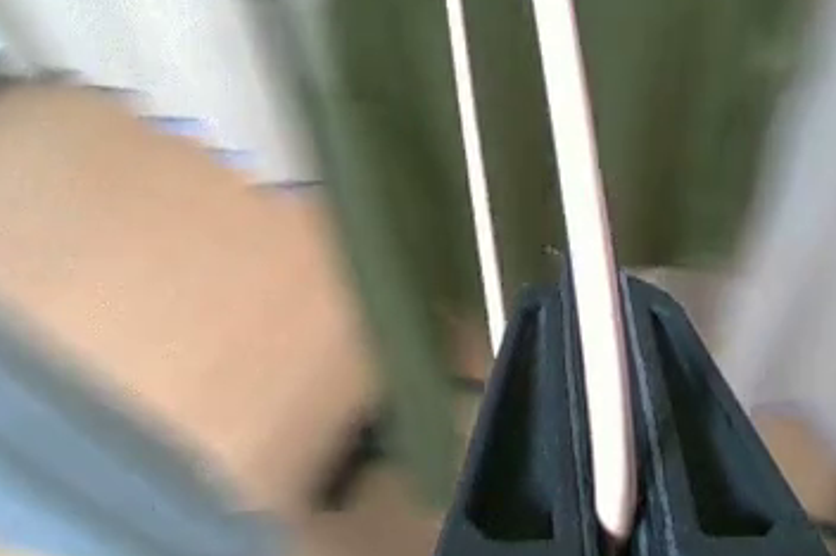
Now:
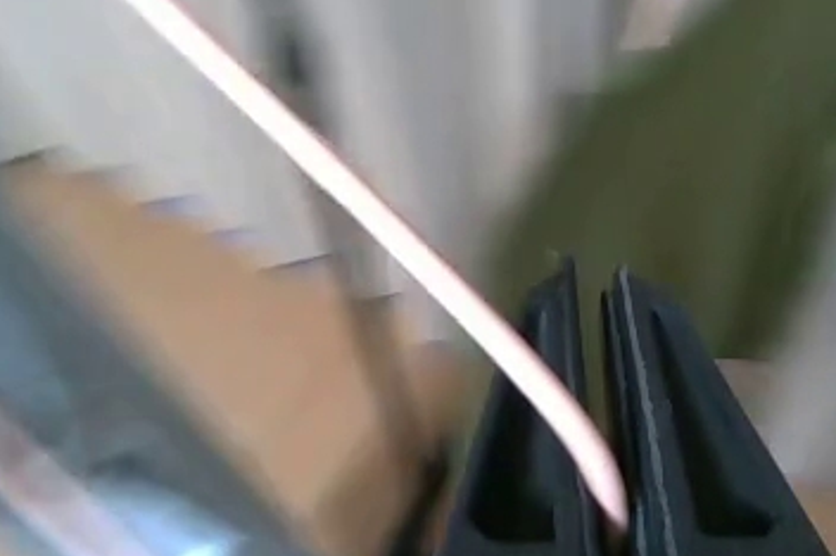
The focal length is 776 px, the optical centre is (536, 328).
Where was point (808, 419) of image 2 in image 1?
[759, 350]
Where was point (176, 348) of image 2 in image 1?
[168, 260]
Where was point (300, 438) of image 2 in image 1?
[277, 347]
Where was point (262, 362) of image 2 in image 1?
[247, 276]
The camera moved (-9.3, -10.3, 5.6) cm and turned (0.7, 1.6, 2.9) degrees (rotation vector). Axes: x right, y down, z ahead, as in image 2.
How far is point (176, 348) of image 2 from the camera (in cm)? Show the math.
Same point in image 1: (168, 260)
Lens distortion: small
With the camera's turn undone = (168, 260) rotated by (-0.7, -1.6, -2.9) degrees = (139, 288)
Parallax in y = 288 - 348 = -60 px
Pixels from centre = 288 - 328 = -40 px
Depth = (focal length * move down - pixels from centre * move ahead) / parallax = (776 * (-10.3) - (-40) * 5.6) / (-60) = (-7992.8 - (-224)) / (-60) = -7768.8 / (-60) = 129.5 cm
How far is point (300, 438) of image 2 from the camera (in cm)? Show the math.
Same point in image 1: (277, 347)
Lens distortion: small
With the camera's turn undone = (277, 347) rotated by (-0.7, -1.6, -2.9) degrees = (254, 370)
Parallax in y = 370 - 438 = -68 px
Pixels from centre = 370 - 328 = 42 px
Depth = (focal length * move down - pixels from centre * move ahead) / parallax = (776 * (-10.3) - 42 * 5.6) / (-68) = (-7992.8 - 235.2) / (-68) = -8228 / (-68) = 121.0 cm
